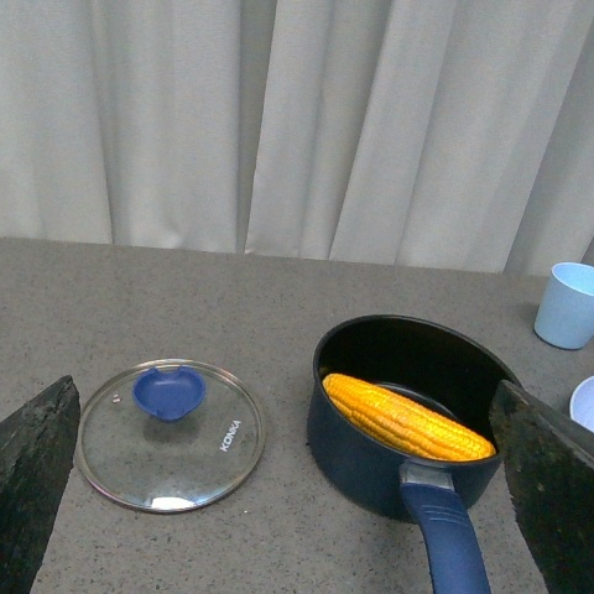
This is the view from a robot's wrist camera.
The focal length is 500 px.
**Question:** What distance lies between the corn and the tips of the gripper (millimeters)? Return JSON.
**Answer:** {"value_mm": 306}

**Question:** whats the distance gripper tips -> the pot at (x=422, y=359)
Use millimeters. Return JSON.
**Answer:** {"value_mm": 405}

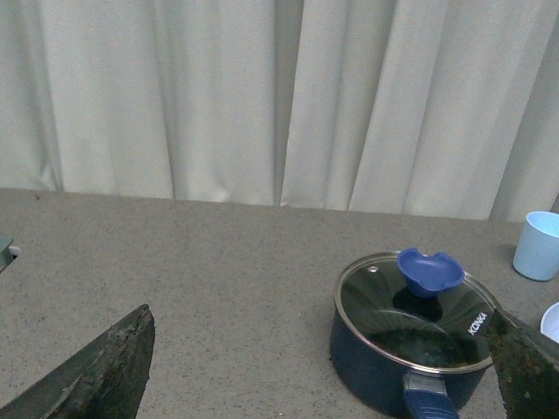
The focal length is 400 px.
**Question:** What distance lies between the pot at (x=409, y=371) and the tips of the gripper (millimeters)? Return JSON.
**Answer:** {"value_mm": 269}

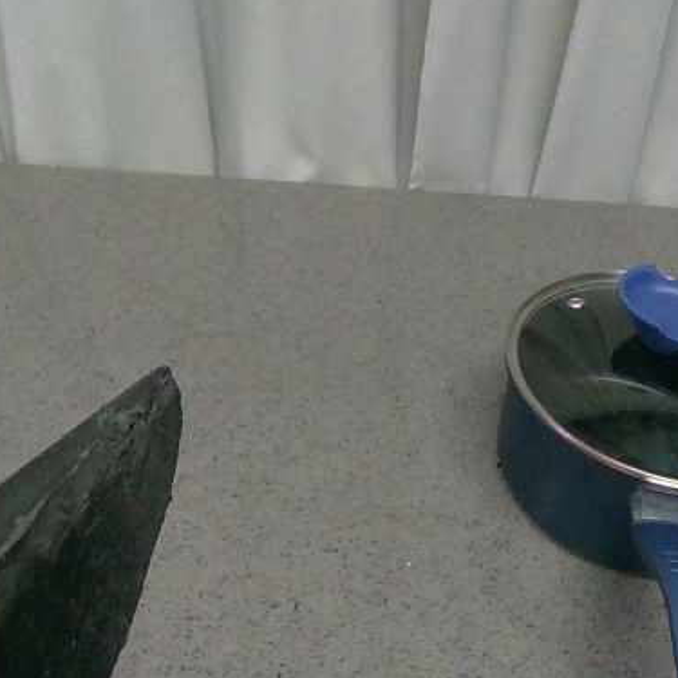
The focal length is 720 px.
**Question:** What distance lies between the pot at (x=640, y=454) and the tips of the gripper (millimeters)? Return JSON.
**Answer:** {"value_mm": 282}

